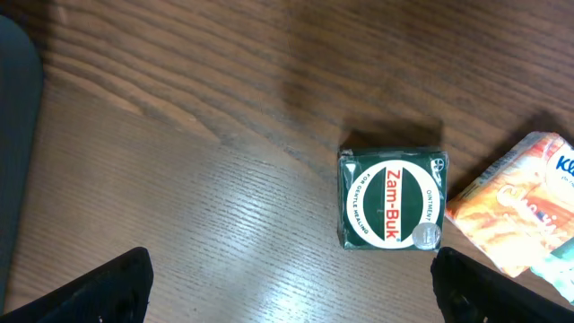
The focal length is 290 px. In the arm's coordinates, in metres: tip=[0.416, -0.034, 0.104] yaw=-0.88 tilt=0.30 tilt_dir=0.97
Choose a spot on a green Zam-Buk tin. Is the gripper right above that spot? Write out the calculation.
Green Zam-Buk tin: pixel (393, 199)
Where the gripper would land: (301, 184)
Offset right in the image ≈ 0.056 m
Offset up in the image ≈ -0.002 m
Image right, in the arm's axes = (cos(yaw), sin(yaw)) = (cos(-0.88), sin(-0.88)) = (0.637, -0.771)
Image up, in the arm's axes = (-sin(yaw), cos(yaw)) = (0.771, 0.637)
Move = offset right · image right + offset up · image up = 0.056 · (0.637, -0.771) + (-0.002) · (0.771, 0.637) = (0.034, -0.044) m
Target = tip + move = (0.416, -0.034) + (0.034, -0.044) = (0.450, -0.078) m
Distance to move = √(0.034² + (-0.044)²) = 0.056 m
Lined up (within 0.02 m)? 0.056 ≥ 0.02, so no
